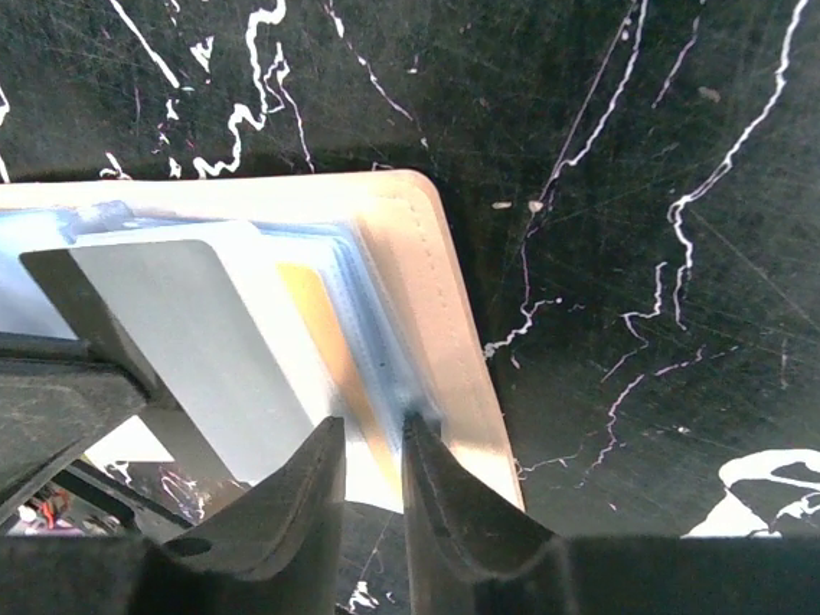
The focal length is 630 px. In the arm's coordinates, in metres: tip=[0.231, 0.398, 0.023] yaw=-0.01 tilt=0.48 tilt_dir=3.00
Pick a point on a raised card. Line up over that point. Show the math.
Raised card: at (199, 331)
Spot straight below the gripper: (372, 424)
Error right in the picture ≈ -0.038 m
Error up in the picture ≈ 0.023 m
Picture right, in the arm's axes = (cos(yaw), sin(yaw)) = (cos(-0.01), sin(-0.01)) = (1.000, -0.010)
Picture up, in the arm's axes = (-sin(yaw), cos(yaw)) = (0.010, 1.000)
Move = error right × picture right + error up × picture up = -0.038 × (1.000, -0.010) + 0.023 × (0.010, 1.000) = (-0.038, 0.023) m
Goal = tip + move = (0.231, 0.398) + (-0.038, 0.023) = (0.193, 0.421) m
Length of the move = √((-0.038)² + 0.023²) = 0.044 m
Lined up to begin with (within 0.02 m)? 0.044 ≥ 0.02, so no
